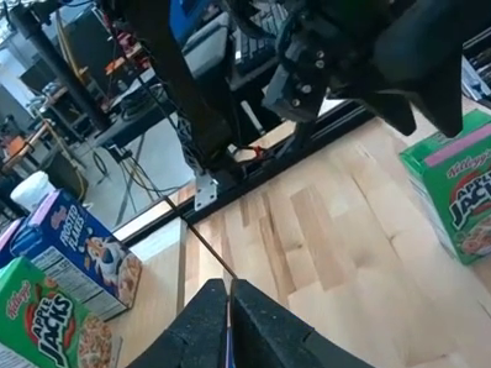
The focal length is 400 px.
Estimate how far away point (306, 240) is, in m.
0.537
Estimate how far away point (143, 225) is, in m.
0.882
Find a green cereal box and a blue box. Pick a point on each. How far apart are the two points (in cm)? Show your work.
Green cereal box: at (465, 168), depth ≈ 31.9 cm
Blue box: at (66, 241), depth ≈ 36.8 cm
Offset across the image ≈ 34.2 cm
Depth offset = 36.8 - 31.9 = 4.9 cm
Distance = √(offset across the image² + depth offset²) = √(34.2² + 4.9²) = 34.5 cm
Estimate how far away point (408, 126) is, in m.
0.352
